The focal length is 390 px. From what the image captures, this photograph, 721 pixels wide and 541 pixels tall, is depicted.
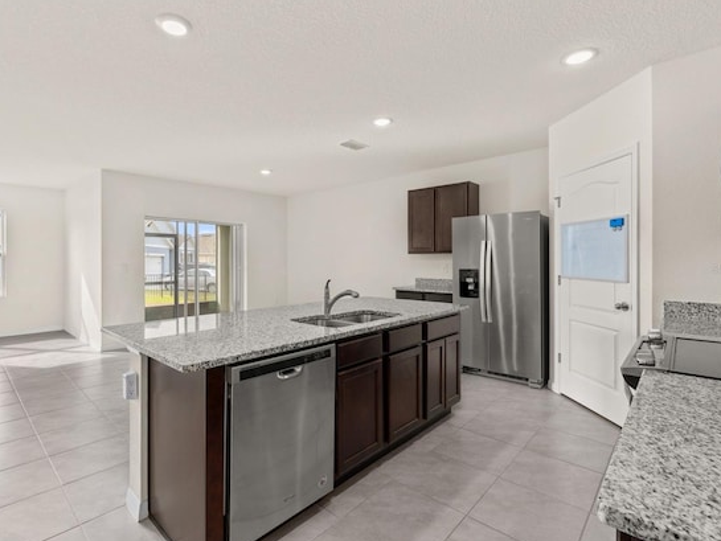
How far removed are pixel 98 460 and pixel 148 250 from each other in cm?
399

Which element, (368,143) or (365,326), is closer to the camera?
(365,326)

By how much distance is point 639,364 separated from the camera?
5.31ft

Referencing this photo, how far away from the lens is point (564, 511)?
2.10m

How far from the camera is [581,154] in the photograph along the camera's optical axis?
3503 mm

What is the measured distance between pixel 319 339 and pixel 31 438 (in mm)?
2502

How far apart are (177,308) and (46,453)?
144 inches

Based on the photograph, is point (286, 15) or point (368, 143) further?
point (368, 143)

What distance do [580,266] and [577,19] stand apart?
80.1 inches

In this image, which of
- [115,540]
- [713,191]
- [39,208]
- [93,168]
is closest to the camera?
[115,540]

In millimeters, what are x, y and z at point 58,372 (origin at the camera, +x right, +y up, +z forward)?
(-3515, -1184, 4296)

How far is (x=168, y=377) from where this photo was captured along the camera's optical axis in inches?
69.1

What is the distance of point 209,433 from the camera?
5.05 feet

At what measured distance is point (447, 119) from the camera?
3.63 metres

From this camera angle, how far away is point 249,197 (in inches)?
282

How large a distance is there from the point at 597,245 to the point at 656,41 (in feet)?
4.80

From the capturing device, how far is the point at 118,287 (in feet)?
17.7

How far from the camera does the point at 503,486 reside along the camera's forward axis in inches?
91.3

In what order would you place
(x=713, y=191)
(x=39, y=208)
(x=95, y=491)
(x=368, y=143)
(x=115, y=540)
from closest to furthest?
1. (x=115, y=540)
2. (x=95, y=491)
3. (x=713, y=191)
4. (x=368, y=143)
5. (x=39, y=208)

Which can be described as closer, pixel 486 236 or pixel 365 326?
pixel 365 326

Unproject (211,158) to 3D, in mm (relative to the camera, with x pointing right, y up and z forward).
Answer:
(-1887, 1414, 4750)

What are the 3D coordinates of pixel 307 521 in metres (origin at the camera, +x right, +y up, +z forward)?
(-0.27, -1.27, 1.96)

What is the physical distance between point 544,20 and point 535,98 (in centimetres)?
112
